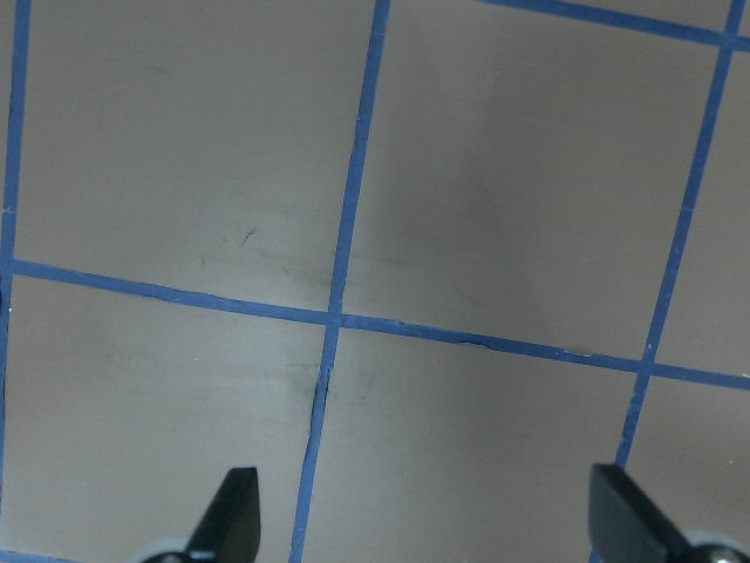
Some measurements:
[request] How far in front of the end effector tip, along its axis, is the blue tape grid near (334, 319)? Round it. Tell me briefly.
[reply] Estimated 25 cm.
[request] Need to align with the blue tape grid near (334, 319): what's my horizontal and vertical correction? Round it. Reply in plain English.
[reply] 5 cm to the left and 0 cm up in the gripper frame.
